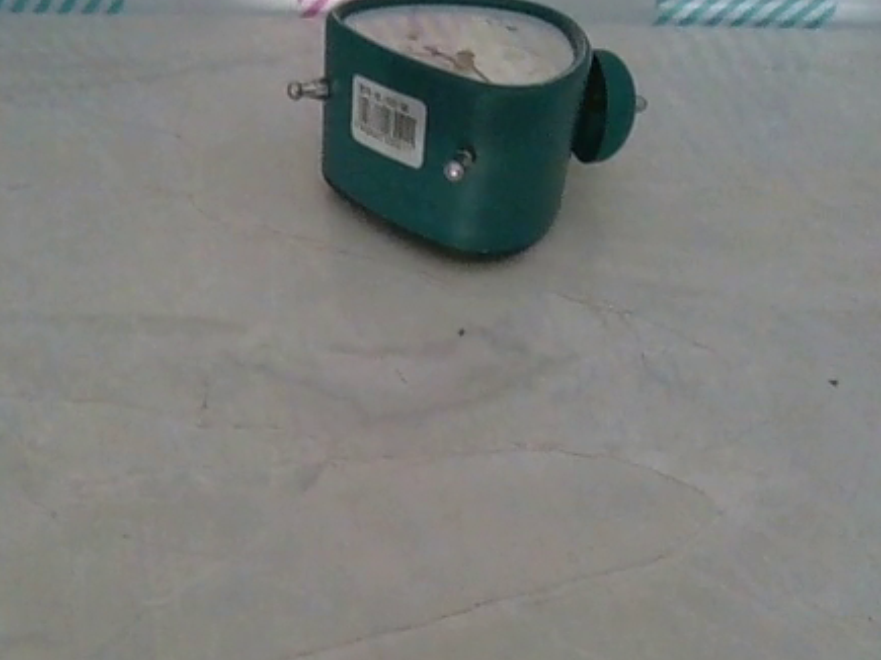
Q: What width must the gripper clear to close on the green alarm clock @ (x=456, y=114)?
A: 0.085 metres
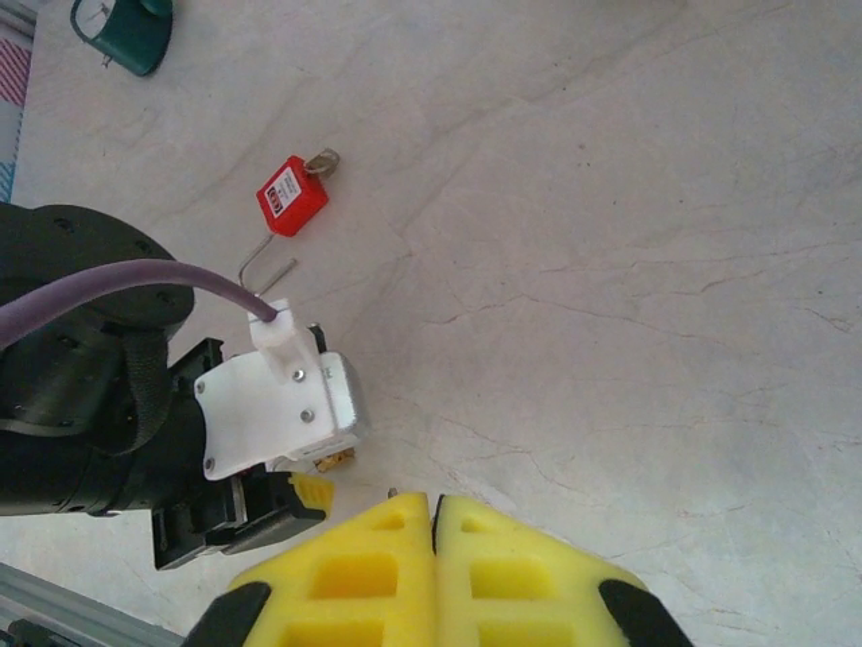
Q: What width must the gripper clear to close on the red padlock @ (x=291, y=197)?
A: 0.052 metres
